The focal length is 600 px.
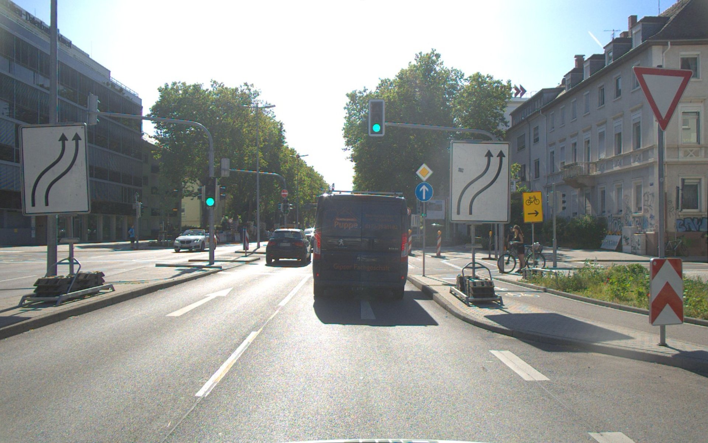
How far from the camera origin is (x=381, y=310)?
11035 millimetres

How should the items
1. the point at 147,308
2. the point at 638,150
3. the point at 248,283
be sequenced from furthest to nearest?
the point at 638,150
the point at 248,283
the point at 147,308

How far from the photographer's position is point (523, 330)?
848 cm

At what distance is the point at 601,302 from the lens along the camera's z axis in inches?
492

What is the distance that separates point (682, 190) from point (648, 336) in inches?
1124

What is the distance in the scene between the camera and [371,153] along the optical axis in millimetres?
64326

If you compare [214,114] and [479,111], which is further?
[214,114]

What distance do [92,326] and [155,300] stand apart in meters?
3.02

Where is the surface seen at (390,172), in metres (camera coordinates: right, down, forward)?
(3.27, -4.59, 63.58)

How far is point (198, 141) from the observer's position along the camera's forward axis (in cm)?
6659

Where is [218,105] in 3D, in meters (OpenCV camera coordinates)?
(-16.79, -12.77, 70.89)

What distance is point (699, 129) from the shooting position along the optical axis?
34.0 m

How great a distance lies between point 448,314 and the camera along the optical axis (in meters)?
10.6

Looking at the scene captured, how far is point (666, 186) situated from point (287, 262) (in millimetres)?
22354

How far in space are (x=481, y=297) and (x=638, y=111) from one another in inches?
1161

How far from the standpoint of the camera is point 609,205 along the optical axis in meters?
40.1

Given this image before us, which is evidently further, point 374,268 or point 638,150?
point 638,150

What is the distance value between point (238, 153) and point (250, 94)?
762 cm

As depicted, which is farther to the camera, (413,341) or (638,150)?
(638,150)

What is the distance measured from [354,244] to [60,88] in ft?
168

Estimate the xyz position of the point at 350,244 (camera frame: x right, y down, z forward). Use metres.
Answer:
(-0.19, 0.51, 12.17)

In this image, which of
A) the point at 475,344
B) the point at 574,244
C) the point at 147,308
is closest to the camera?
the point at 475,344

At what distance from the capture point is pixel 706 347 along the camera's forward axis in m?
6.93
